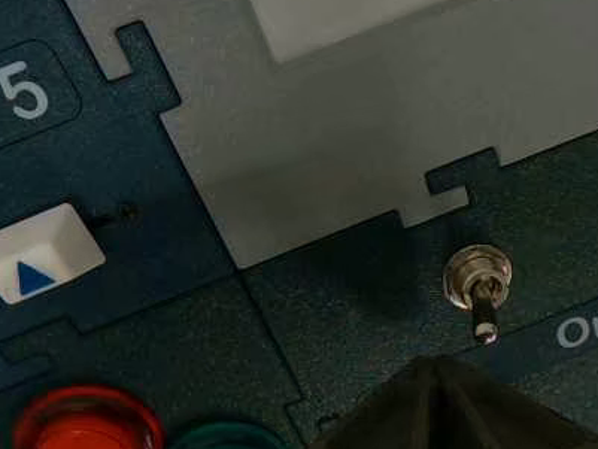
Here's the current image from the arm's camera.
How far apart, point to point, are the spot at column 184, row 190 and the spot at column 454, row 370? I need it in centimetres. Roughly is fine. Digits only.
7
Report the point-to-point distance between the spot at column 123, row 257 and the white slider at column 41, row 254. I need it in centimetres. Roughly is fine. Digits only.
2
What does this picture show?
It is a close-up of a dark control panel made of interlocking sections, with a metal toggle switch, a white control marked with a blue triangle, a red button and a plain grey section.
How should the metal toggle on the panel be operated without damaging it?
Flick its lever gently
the depth at the white slider at column 41, row 254? I need it in centimetres. Roughly is fine. Digits only.
13
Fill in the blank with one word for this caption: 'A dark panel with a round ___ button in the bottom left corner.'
Red
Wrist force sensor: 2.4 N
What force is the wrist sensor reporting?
2.4 N
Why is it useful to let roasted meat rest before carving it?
Resting helps the meat keep its juices when it is cut.
